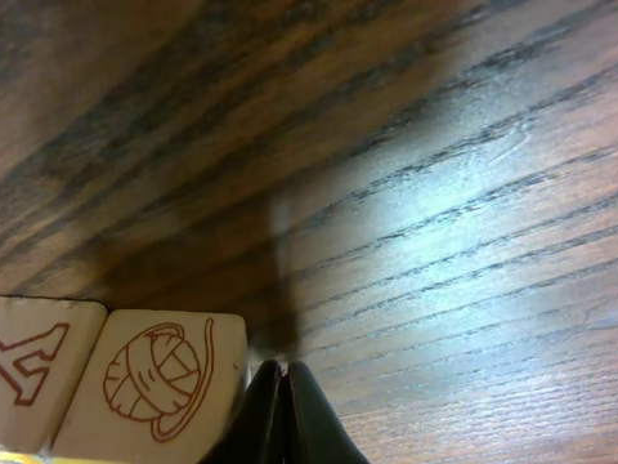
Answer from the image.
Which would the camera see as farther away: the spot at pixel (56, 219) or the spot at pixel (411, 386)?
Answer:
Of the spot at pixel (56, 219) and the spot at pixel (411, 386), the more distant from the viewpoint is the spot at pixel (411, 386).
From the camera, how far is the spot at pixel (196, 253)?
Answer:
From where the picture was taken, the spot at pixel (196, 253) is about 3.0 in away.
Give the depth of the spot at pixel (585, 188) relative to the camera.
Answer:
From where the picture was taken, the spot at pixel (585, 188) is about 2.6 in away.
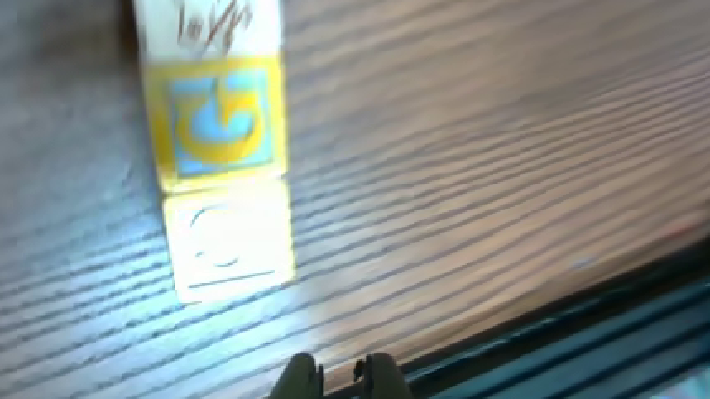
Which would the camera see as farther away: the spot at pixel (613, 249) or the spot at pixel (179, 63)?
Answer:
Of the spot at pixel (613, 249) and the spot at pixel (179, 63), the more distant from the viewpoint is the spot at pixel (613, 249).
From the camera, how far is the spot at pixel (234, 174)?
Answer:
From where the picture was taken, the spot at pixel (234, 174) is about 4.8 in away.
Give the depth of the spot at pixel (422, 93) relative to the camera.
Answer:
From where the picture was taken, the spot at pixel (422, 93) is about 6.6 in away.
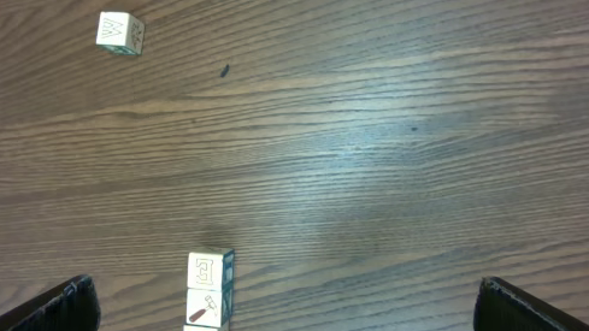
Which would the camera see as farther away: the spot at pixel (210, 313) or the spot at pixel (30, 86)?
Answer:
Of the spot at pixel (210, 313) and the spot at pixel (30, 86), the more distant from the viewpoint is the spot at pixel (30, 86).
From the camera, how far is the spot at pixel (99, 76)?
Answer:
From where the picture was taken, the spot at pixel (99, 76) is about 15.1 in away.
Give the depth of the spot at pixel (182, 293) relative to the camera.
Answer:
From where the picture was taken, the spot at pixel (182, 293) is about 14.3 in away.
